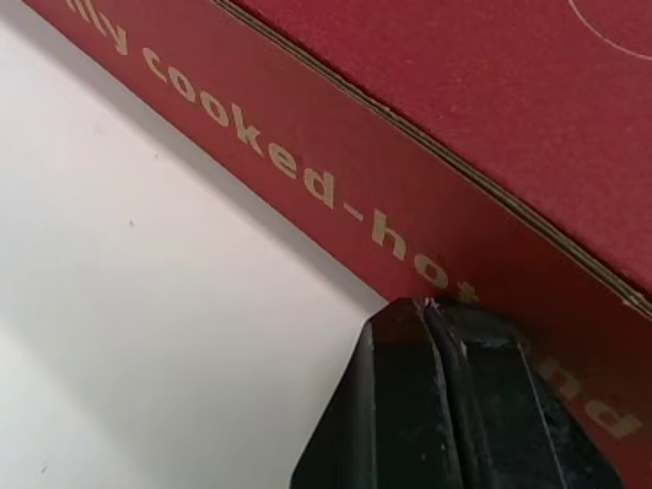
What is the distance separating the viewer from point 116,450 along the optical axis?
4.44 inches

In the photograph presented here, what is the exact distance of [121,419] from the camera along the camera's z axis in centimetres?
11.4

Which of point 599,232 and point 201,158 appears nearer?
point 599,232

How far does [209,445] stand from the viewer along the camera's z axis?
0.365 ft

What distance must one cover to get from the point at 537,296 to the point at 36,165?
101 mm

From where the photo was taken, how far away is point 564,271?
0.238 ft

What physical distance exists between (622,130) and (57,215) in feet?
0.329

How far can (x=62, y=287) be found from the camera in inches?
4.92

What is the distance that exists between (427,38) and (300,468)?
0.166 feet

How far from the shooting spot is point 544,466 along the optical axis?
0.060m

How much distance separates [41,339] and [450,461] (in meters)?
0.085

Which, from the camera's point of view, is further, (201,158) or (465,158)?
(201,158)

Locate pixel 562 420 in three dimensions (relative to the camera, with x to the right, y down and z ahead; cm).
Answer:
(2.2, 1.6, 6.3)

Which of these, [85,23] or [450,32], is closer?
[450,32]

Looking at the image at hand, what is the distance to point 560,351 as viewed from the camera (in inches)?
3.29

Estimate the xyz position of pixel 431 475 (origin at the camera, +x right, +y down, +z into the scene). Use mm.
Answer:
(9, 20, 59)

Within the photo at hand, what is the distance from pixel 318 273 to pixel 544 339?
0.166 ft

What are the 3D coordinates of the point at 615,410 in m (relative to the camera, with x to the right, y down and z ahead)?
(0.035, 0.020, 0.083)

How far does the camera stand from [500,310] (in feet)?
0.288

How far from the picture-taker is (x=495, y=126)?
0.076 metres

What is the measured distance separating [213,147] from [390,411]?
0.232ft
